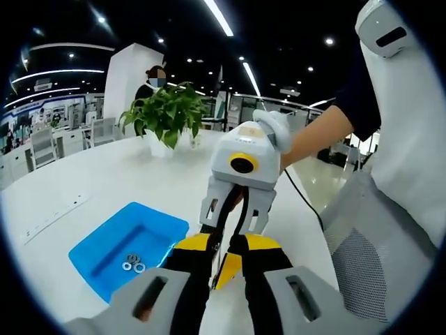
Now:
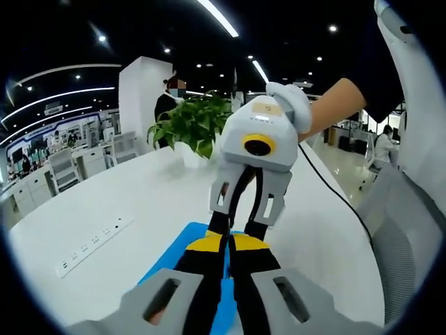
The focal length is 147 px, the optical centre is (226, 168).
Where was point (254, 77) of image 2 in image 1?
[242, 79]
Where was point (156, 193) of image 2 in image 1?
[117, 176]
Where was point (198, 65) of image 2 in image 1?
[189, 60]
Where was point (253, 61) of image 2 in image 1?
[243, 63]
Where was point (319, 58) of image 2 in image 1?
[310, 69]
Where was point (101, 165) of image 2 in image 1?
[79, 148]
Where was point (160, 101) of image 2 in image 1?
[140, 90]
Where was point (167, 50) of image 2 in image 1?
[161, 40]
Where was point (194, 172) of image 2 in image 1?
[160, 161]
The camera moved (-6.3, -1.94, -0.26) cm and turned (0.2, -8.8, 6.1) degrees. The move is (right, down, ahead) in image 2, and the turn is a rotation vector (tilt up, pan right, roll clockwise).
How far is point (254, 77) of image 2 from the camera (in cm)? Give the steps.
Match in image 1: (242, 79)
Lens distortion: too large to triangulate
Depth by eye ≈ 463.6 cm
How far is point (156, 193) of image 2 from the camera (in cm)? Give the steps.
Match in image 1: (117, 176)
Lens distortion: too large to triangulate
Depth by eye ≈ 45.0 cm
